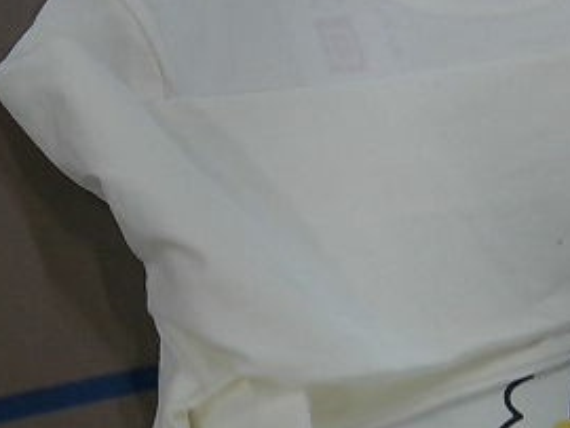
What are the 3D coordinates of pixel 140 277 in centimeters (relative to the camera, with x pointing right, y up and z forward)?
(-5.9, -2.6, 39.7)

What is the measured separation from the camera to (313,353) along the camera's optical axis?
36.3 cm

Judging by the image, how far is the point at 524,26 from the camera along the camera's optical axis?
0.503m

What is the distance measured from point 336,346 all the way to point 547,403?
0.344ft

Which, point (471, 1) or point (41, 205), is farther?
point (471, 1)

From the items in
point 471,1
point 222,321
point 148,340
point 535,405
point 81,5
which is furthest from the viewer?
point 471,1

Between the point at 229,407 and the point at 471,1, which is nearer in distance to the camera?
the point at 229,407

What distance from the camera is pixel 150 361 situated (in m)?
0.383

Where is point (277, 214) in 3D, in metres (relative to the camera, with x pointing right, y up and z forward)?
(-0.003, 0.000, 0.421)

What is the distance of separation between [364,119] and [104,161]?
13.0 centimetres

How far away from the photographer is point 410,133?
457mm

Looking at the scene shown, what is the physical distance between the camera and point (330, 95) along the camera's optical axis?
456 millimetres

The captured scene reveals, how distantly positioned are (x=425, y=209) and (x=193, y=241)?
12.0 cm

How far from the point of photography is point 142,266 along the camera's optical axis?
1.308ft

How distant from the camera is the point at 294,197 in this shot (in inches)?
16.80

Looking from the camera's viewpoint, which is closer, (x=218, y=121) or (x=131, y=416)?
(x=131, y=416)

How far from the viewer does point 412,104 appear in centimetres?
46.5

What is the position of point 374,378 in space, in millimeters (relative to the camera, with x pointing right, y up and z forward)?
(34, -63, 376)

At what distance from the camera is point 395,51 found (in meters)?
0.478

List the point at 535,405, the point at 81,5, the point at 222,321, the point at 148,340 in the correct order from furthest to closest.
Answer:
1. the point at 81,5
2. the point at 535,405
3. the point at 148,340
4. the point at 222,321

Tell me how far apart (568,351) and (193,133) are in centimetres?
18.6

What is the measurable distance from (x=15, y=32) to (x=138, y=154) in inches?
3.72

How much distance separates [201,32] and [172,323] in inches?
5.97
